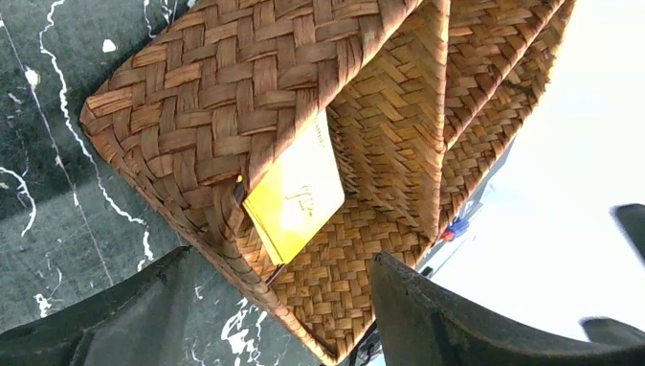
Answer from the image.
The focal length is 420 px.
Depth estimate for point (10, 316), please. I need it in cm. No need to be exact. ~15 cm
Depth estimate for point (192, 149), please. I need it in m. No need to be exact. ~0.11 m
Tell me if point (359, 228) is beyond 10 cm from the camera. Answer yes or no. yes
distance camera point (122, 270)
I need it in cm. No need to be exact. ~18 cm
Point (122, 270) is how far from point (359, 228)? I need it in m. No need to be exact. ~0.15 m
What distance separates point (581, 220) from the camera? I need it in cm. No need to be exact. ~67 cm
